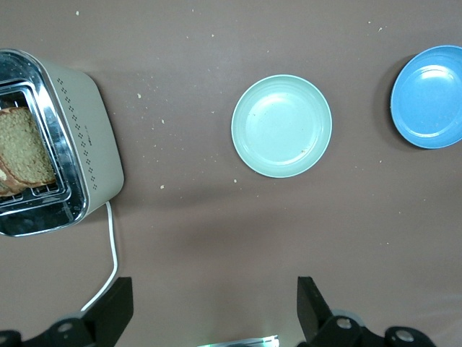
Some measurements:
Question: lateral delta fingertips to the slice near x=26, y=168
Answer in inches.
Answer: 10.3 left

Question: lateral delta fingertips to the toaster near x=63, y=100
Answer in inches.
Answer: 8.9 left

Question: Along the approach axis only, how far from the fingertips to the slice near x=26, y=168? Answer in inches. Digits only.
Answer: 8.1

Question: Along the approach direction, how far must the gripper still advance to reach the toaster? Answer in inches. Digits only.
Answer: 9.3

